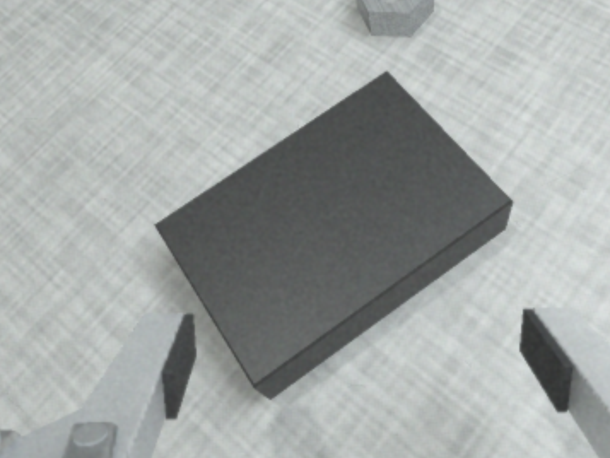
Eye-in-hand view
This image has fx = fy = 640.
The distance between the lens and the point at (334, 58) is 23.9 cm.
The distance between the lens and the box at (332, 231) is 18.8 cm.
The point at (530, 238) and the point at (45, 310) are 16.0 cm apart.
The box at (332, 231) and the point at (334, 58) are 8.2 cm apart.
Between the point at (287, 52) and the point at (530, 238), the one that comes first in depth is the point at (530, 238).
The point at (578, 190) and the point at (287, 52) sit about 11.6 cm from each other.
